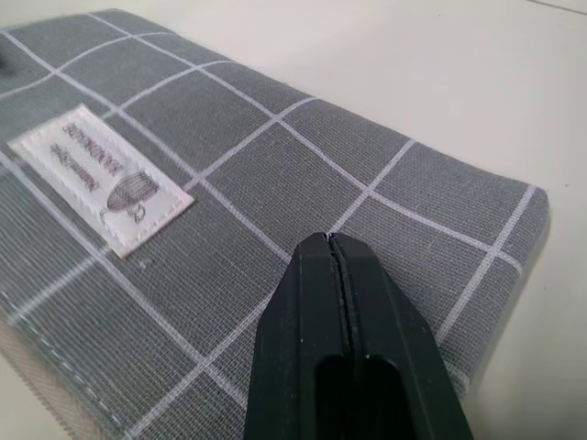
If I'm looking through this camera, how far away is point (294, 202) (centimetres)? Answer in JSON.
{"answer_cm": 11.0}
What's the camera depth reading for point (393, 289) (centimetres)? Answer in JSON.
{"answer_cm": 7.2}
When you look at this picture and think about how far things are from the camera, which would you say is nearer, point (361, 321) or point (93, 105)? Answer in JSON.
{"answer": "point (361, 321)"}
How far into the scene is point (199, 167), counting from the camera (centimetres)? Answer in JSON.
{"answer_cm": 11.4}
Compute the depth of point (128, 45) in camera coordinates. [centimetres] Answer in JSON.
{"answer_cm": 15.5}
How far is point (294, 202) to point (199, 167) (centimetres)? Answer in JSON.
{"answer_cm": 3.2}
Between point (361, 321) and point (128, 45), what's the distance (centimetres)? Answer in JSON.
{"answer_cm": 15.4}
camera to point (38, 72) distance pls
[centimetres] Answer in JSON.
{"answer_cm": 14.3}
